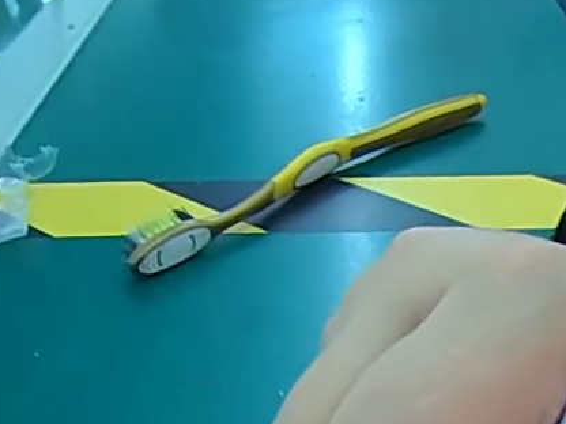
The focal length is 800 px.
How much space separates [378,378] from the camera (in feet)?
0.365

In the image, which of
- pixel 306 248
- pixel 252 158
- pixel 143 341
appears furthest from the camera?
pixel 252 158

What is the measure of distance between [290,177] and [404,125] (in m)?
0.062

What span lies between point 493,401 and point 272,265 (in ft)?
0.599

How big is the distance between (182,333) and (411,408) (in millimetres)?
166

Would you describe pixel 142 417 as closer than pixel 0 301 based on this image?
Yes

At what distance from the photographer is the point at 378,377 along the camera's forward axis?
11.2cm

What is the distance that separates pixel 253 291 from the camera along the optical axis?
27.3 centimetres

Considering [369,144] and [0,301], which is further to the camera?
[369,144]

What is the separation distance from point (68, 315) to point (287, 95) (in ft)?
1.354

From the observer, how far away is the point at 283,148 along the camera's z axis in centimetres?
70.5

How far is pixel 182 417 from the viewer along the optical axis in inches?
9.03

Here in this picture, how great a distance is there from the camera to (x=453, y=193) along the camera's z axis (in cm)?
31.7

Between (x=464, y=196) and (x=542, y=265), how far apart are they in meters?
0.202

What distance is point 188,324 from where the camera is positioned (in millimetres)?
264

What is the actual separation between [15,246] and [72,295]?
3.3 cm

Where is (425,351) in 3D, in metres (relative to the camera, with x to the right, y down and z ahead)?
(0.020, 0.019, 0.110)

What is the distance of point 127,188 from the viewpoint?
1.117 feet

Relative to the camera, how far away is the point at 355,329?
13.0 cm

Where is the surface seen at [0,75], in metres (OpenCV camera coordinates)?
(-0.175, -0.085, 0.526)

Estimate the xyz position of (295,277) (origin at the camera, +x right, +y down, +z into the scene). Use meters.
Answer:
(0.004, 0.023, 0.277)

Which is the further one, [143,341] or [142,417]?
[143,341]

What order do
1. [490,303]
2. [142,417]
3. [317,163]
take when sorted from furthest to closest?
[317,163], [142,417], [490,303]
